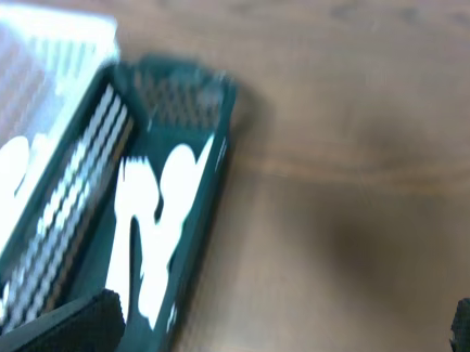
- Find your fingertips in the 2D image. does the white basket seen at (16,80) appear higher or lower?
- higher
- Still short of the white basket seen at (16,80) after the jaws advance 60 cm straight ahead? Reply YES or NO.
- NO
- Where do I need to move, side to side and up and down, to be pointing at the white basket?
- 27.9 cm to the left, then 2.8 cm up
